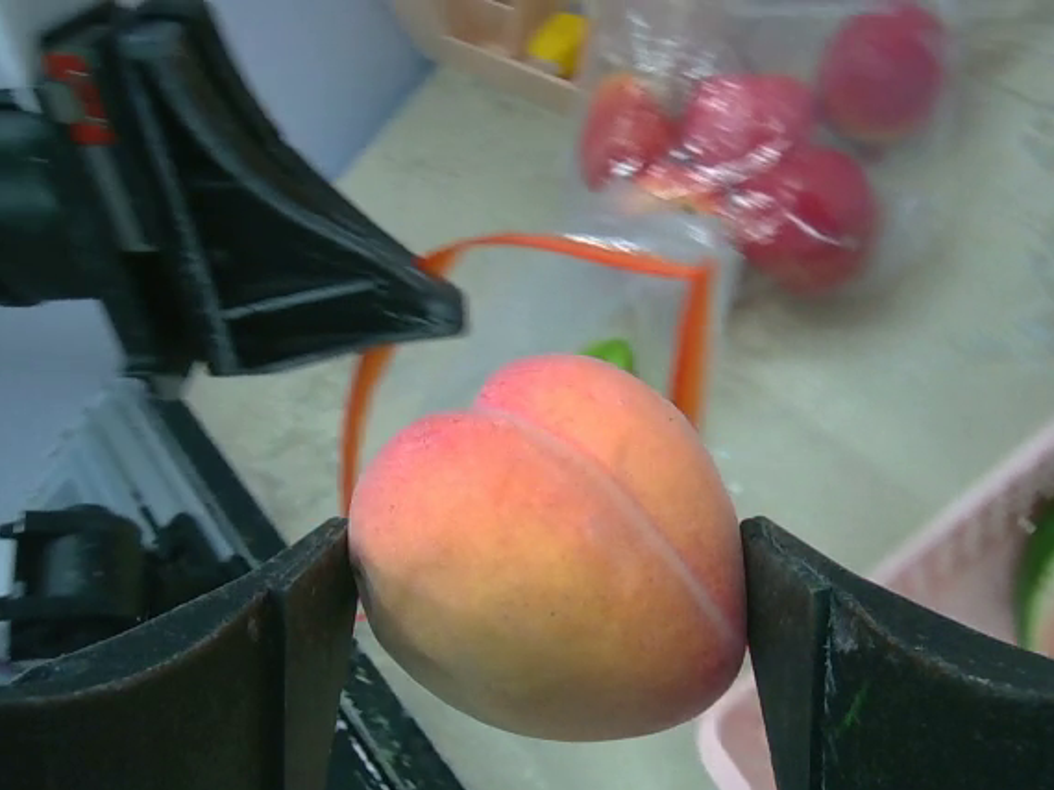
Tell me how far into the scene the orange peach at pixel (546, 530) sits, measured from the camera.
Approximately 11.3 centimeters.
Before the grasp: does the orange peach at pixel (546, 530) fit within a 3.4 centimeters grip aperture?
nope
